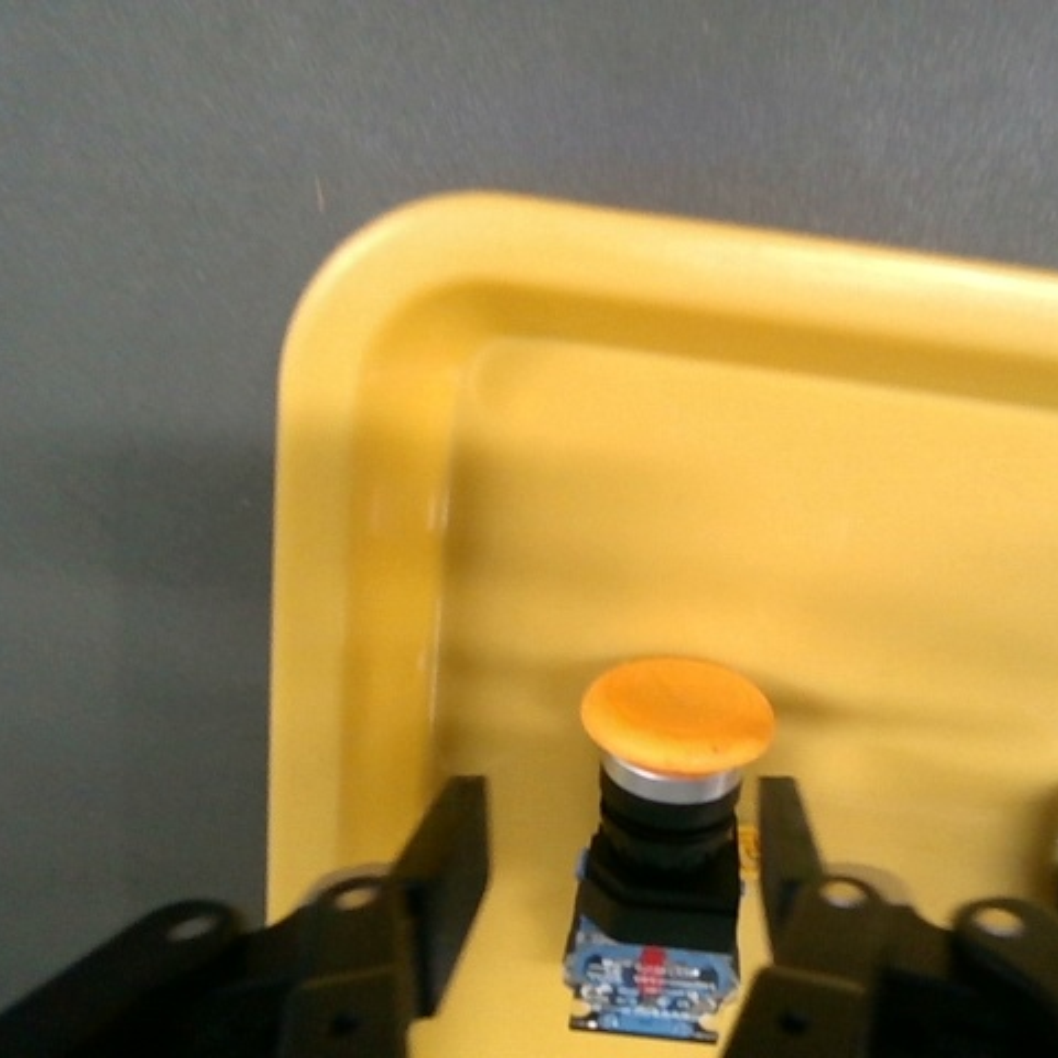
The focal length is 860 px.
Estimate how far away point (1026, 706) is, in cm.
19.4
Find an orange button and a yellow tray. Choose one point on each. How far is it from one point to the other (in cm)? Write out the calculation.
Orange button: pixel (688, 717), depth ≈ 17.0 cm
Yellow tray: pixel (1017, 527), depth ≈ 18.5 cm
Offset in the image plane ≈ 8.1 cm
Depth offset = 18.5 - 17.0 = 1.5 cm
Distance = √(offset in the image plane² + depth offset²) = √(8.1² + 1.5²) = 8.2 cm
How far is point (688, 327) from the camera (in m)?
0.163
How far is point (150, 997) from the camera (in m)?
0.095
